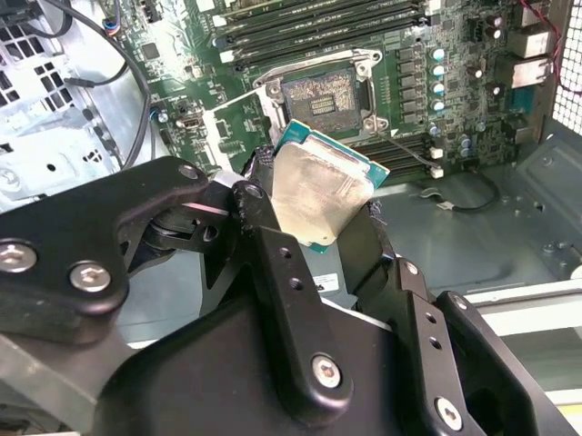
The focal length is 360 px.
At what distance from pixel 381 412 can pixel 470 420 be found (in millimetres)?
17

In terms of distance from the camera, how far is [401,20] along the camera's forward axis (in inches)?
10.19

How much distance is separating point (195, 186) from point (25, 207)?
0.137 ft

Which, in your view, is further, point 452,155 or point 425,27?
point 452,155

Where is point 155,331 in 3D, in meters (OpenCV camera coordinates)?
(-0.094, 0.082, 0.253)

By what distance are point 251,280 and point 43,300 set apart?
0.044 m

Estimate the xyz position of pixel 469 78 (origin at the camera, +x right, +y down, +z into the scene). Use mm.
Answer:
(143, -109, 284)

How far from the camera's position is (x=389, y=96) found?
0.293 meters

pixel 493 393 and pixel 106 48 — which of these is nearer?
pixel 493 393

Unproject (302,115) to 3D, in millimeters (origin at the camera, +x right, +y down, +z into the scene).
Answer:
(11, -84, 300)

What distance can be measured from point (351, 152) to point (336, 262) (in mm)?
153

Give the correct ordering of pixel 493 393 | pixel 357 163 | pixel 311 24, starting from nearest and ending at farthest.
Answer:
pixel 493 393
pixel 357 163
pixel 311 24

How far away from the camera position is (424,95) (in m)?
0.292

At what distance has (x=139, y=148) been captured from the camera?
0.271 metres

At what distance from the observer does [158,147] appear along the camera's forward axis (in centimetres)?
33.9

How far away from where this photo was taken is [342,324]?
85mm

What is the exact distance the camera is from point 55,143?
0.234 metres

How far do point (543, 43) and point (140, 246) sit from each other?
0.286m

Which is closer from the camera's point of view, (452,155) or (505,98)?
(505,98)

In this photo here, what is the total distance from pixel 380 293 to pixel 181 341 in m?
0.071

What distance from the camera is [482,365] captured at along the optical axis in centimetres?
9.4

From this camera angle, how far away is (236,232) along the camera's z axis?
0.329 feet

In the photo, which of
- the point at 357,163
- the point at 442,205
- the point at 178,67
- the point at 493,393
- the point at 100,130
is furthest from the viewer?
the point at 100,130
